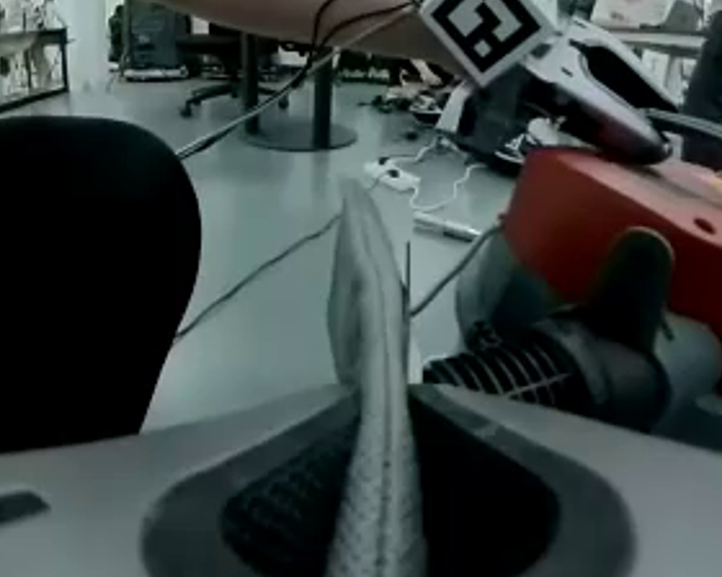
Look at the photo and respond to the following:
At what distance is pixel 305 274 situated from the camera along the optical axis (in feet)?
2.872

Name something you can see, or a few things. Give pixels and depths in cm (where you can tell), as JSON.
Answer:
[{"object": "dust bag", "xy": [380, 495]}, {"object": "vacuum", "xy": [692, 261], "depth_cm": 14.1}]

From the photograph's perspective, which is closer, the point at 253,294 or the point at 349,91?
the point at 253,294

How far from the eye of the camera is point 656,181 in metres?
0.193

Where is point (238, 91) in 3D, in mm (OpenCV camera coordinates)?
(-780, -1175, 2131)

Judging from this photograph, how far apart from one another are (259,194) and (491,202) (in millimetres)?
774

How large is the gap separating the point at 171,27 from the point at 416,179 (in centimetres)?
323.3

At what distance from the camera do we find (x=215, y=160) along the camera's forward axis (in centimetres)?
144.9

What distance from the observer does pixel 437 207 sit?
1189 millimetres

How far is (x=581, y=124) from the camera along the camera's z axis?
0.222m

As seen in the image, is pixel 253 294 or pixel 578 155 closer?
pixel 578 155

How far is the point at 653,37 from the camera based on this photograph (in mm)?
1470

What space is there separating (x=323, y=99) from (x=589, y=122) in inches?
62.02

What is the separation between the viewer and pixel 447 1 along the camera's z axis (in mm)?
189

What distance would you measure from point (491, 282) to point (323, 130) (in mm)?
1555

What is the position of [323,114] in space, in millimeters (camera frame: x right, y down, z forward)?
(-178, -766, 1606)

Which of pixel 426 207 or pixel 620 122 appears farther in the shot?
pixel 426 207

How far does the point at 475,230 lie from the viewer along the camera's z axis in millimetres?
1016
